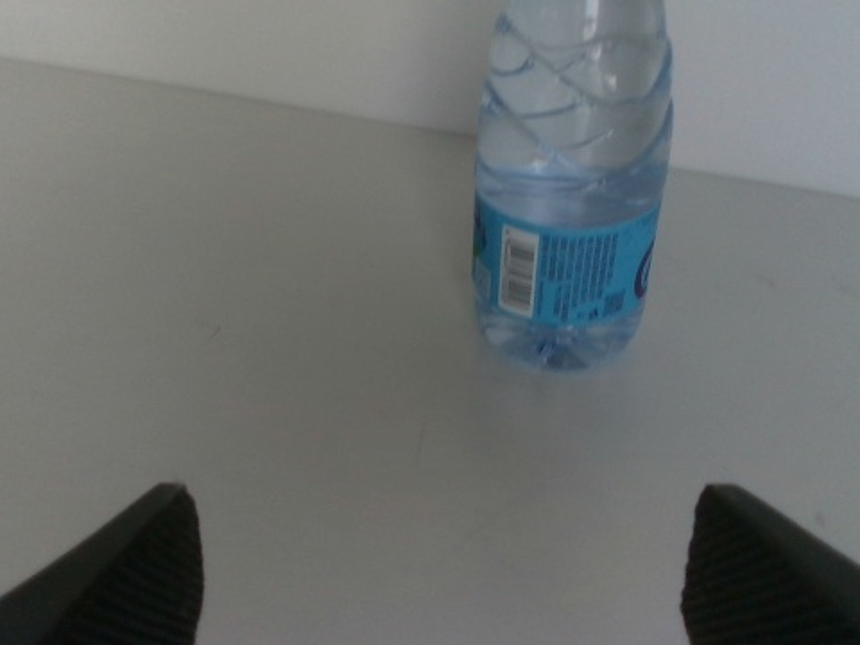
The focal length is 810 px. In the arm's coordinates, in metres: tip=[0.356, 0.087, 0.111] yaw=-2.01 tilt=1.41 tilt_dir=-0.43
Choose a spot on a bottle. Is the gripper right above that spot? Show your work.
Bottle: at (574, 189)
Where the gripper would land: below the picture
Offset right in the picture ≈ 0.051 m
Offset up in the picture ≈ 0.175 m
Picture right, in the arm's axes = (cos(yaw), sin(yaw)) = (cos(-2.01), sin(-2.01)) = (-0.425, -0.905)
Picture up, in the arm's axes = (-sin(yaw), cos(yaw)) = (0.905, -0.425)
Move = offset right × picture right + offset up × picture up = 0.051 × (-0.425, -0.905) + 0.175 × (0.905, -0.425) = (0.137, -0.121) m
Target = tip + move = (0.356, 0.087) + (0.137, -0.121) = (0.493, -0.034) m
Distance to move = √(0.137² + (-0.121)²) = 0.183 m
Lined up (within 0.02 m)? 0.183 ≥ 0.02, so no
